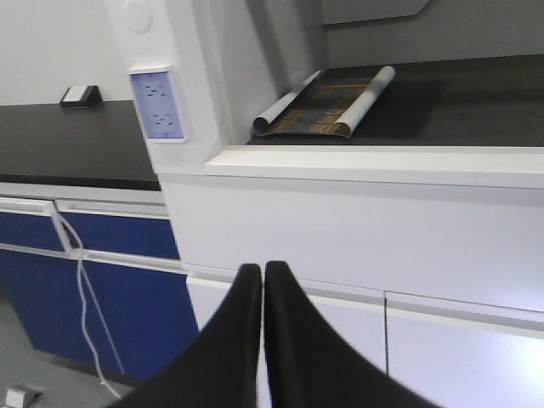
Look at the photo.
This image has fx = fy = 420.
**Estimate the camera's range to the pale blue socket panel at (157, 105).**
22.7 in

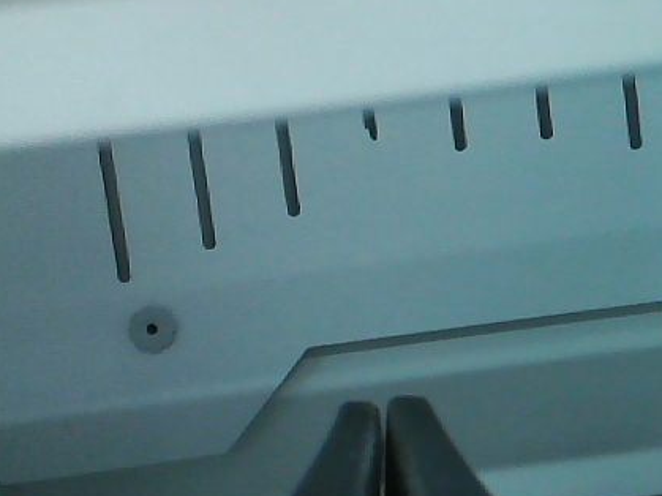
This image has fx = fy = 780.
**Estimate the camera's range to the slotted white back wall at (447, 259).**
34.5 in

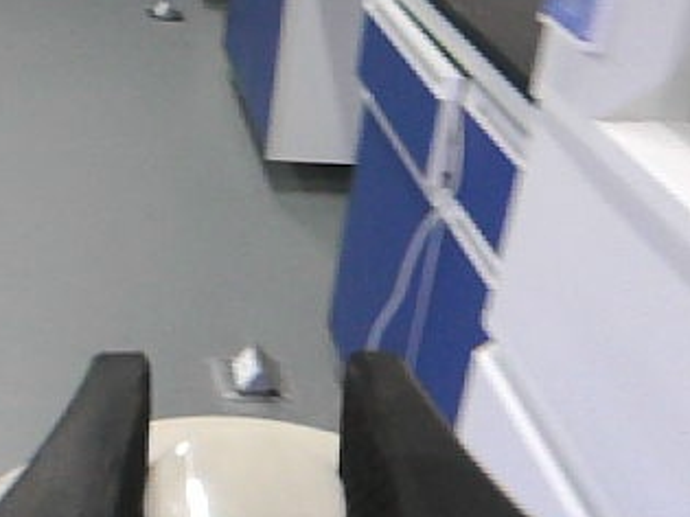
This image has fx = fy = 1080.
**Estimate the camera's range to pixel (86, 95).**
106.9 in

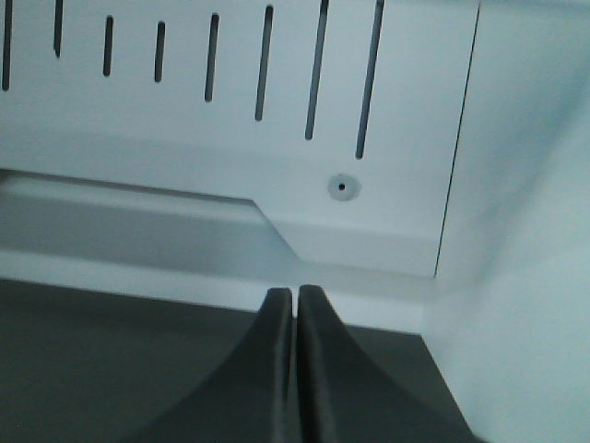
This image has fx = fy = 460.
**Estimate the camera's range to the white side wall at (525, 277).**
22.0 in

